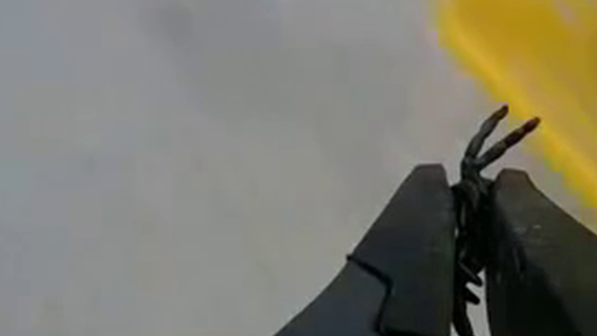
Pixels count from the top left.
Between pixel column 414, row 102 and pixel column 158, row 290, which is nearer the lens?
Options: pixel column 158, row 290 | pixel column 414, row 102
pixel column 414, row 102
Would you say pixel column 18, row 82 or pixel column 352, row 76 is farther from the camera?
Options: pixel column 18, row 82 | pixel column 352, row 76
pixel column 18, row 82
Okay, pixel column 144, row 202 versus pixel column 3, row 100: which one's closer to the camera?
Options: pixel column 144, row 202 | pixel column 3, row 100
pixel column 144, row 202
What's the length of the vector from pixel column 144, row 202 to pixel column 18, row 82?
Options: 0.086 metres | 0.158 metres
0.086 metres
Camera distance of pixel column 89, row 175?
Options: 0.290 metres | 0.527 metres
0.290 metres
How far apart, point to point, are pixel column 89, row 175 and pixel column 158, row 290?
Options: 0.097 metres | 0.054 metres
0.054 metres
